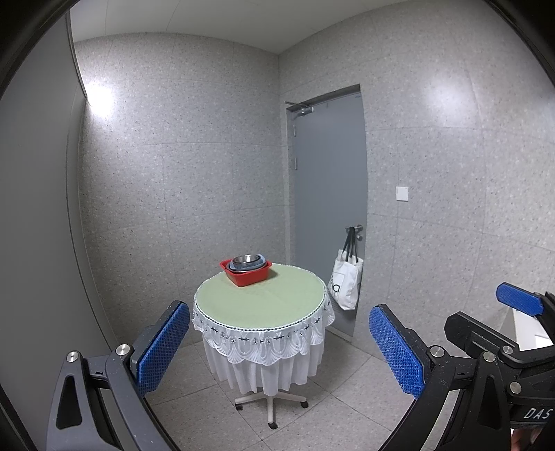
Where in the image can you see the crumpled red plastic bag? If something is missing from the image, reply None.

None

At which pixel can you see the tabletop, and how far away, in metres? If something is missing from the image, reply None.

[263, 302], 0.76 metres

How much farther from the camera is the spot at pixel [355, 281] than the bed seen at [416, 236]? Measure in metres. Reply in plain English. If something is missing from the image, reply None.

None

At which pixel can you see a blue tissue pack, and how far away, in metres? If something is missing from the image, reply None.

None

